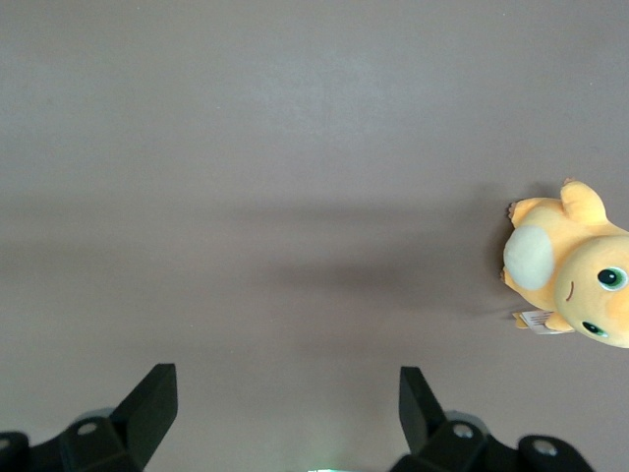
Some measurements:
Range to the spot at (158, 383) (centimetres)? 12.6cm
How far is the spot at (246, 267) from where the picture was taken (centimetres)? 59.1cm
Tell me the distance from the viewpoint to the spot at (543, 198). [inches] 20.6in
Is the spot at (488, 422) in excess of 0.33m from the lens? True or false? true
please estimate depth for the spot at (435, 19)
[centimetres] 49.3cm
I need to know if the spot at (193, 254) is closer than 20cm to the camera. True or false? false
